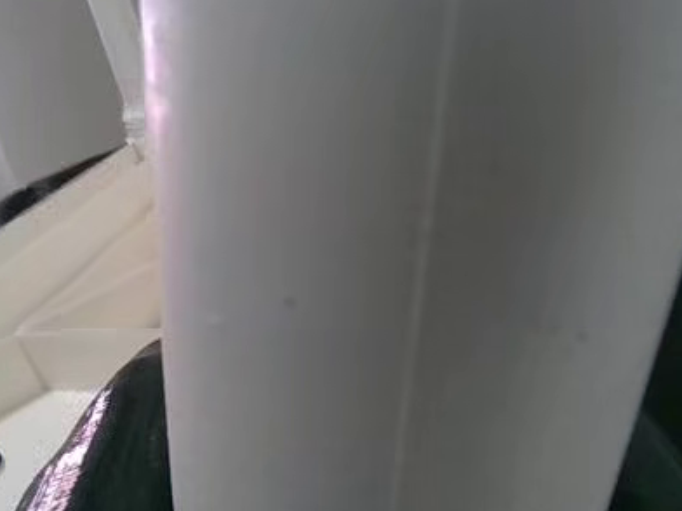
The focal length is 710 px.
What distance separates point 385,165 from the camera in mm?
48

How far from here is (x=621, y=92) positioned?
0.048m

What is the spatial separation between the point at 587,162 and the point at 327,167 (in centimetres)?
1.7

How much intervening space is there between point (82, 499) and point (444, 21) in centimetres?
4.6

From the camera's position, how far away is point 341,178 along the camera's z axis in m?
0.049

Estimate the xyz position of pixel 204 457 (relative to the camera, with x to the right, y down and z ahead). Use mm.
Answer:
(-10, 16, 53)

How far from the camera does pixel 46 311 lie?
37.9 cm

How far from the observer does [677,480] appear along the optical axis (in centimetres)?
6.2

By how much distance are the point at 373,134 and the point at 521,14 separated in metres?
0.011

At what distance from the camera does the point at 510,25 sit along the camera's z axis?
4.5 centimetres

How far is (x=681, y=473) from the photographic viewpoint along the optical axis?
6.3cm

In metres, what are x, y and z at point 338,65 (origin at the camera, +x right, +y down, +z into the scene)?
(0.000, -0.012, 0.047)

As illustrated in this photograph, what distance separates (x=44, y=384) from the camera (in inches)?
13.95

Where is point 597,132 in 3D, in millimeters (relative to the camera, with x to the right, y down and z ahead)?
(17, -8, 49)

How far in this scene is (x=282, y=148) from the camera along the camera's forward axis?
1.96 inches
